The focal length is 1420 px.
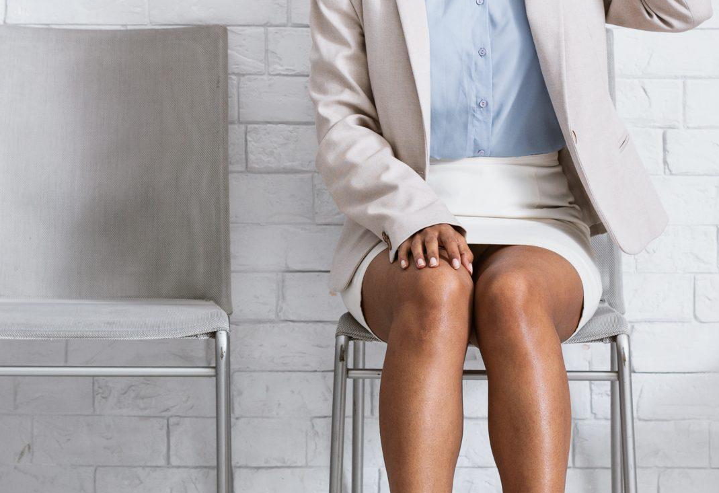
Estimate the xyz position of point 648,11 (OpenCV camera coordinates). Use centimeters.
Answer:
(41, -33, 198)

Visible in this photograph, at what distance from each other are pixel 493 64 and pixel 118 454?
3.09 ft

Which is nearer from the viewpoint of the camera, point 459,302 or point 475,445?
point 459,302

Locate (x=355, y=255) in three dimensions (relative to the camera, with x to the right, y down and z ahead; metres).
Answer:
(-0.01, 0.01, 1.94)

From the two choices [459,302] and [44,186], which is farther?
[44,186]

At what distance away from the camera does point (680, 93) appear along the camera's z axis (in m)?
2.33

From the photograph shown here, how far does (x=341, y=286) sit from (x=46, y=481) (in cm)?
71

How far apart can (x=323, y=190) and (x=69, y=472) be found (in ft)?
2.07

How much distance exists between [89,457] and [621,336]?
3.14ft

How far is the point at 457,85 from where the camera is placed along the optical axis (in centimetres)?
193

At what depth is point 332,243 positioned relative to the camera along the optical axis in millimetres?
2341

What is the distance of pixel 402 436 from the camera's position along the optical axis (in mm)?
1684

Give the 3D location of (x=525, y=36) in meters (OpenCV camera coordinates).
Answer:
(0.23, -0.29, 1.94)

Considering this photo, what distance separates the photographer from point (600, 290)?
196 cm

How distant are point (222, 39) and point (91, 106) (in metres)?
0.24

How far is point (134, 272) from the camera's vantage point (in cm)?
222

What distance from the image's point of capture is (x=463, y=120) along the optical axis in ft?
6.34

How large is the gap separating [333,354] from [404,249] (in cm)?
47

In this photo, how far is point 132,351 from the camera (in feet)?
7.66

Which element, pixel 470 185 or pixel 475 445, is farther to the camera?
pixel 475 445

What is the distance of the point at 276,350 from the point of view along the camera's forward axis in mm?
2360
